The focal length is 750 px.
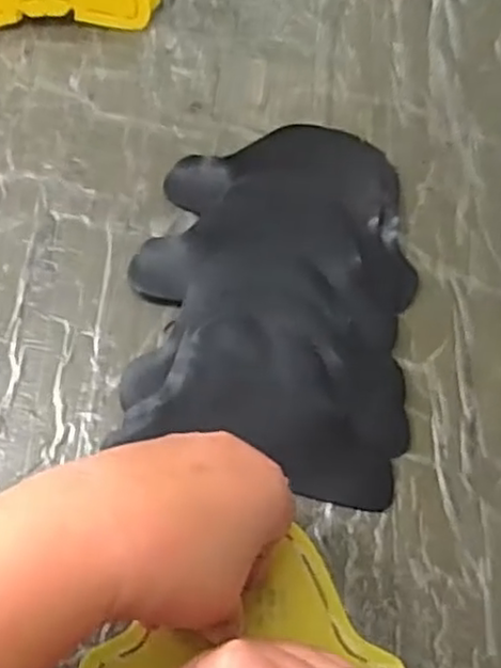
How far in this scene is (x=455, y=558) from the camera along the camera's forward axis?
0.363 m

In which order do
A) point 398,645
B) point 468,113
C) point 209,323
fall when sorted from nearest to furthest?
point 398,645
point 209,323
point 468,113

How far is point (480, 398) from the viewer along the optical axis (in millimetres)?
401

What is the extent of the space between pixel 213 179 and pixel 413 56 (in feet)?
0.547

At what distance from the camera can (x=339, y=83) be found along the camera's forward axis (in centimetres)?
47.4

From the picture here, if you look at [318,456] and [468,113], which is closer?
[318,456]

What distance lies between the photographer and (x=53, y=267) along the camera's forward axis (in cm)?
39.8

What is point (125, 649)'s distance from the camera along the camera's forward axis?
1.062 feet

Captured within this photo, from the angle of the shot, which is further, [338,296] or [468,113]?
[468,113]

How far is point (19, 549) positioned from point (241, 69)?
34.2 centimetres

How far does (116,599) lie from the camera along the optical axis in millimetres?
240

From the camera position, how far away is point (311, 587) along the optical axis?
0.345 metres

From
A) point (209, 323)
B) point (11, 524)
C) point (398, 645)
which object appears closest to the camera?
point (11, 524)

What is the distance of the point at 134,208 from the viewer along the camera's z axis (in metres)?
0.417

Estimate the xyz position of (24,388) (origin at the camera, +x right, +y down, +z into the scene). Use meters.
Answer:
(-0.114, 0.028, 0.368)

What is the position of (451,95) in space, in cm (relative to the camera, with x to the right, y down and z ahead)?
(12.4, -14.9, 48.1)

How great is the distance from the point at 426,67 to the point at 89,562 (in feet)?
1.264

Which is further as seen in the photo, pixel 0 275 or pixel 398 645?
pixel 0 275

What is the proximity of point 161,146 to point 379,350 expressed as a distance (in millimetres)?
174

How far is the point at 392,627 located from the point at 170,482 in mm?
150

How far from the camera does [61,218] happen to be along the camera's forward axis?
0.409m

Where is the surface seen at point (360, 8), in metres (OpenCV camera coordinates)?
(0.072, -0.217, 0.506)

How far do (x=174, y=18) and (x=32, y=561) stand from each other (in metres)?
0.373
